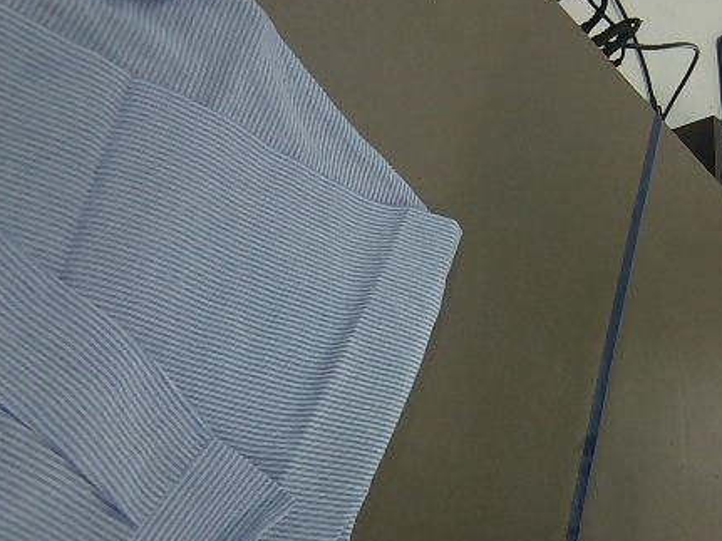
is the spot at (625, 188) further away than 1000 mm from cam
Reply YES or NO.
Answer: NO
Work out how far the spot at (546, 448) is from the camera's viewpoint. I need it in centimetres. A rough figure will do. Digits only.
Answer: 45
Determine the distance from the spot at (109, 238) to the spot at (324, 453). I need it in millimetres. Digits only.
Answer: 126
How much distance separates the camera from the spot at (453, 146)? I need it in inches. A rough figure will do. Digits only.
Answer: 17
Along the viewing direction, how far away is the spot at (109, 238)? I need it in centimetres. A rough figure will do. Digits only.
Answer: 31
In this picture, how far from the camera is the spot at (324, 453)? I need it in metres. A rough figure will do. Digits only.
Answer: 0.34
